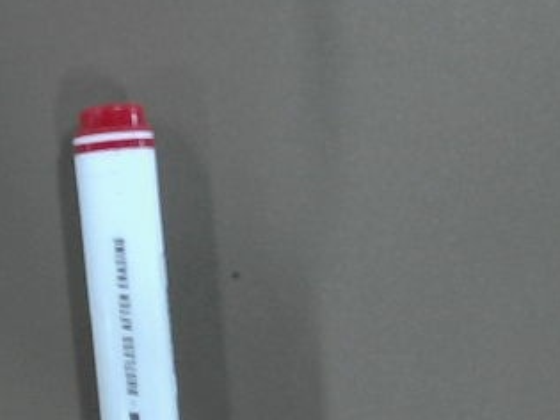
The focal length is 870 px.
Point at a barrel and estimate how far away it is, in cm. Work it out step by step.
Pixel: (137, 371)
Endpoints: (94, 366), (172, 359)
Size in the image = √((172 − 94)² + (366 − 359)²) = 78 px
Actual size ≈ 1.5 cm
Depth = focal length × actual size / size in the image = 870 × 1.5 / 78 = 16.7 cm
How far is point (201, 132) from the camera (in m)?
0.18
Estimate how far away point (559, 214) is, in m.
0.18
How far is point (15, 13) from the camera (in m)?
0.18
